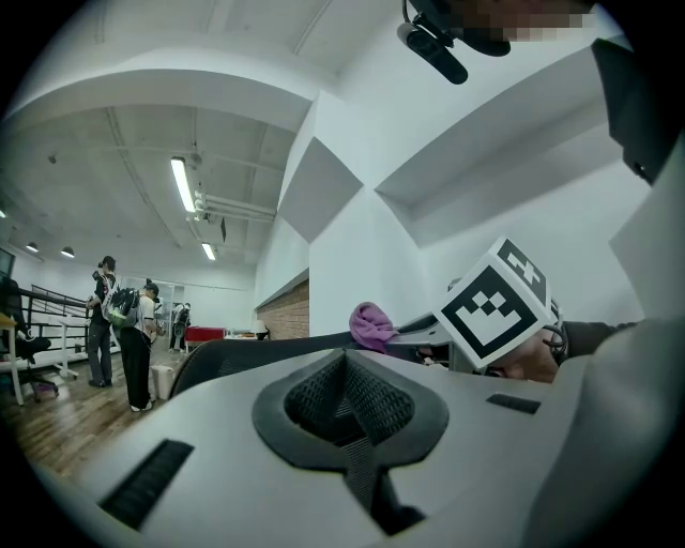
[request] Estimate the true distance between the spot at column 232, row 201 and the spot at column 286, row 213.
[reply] They're about 234 centimetres apart.
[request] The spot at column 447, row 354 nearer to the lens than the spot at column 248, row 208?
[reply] Yes
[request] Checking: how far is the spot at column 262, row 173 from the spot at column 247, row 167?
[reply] Just about 26 centimetres.
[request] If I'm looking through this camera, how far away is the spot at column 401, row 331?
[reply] Roughly 23 centimetres.
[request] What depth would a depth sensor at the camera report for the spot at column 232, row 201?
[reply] Around 222 centimetres.
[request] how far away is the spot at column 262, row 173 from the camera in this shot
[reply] About 206 centimetres.
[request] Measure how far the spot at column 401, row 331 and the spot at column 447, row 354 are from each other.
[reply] Estimated: 10 centimetres.
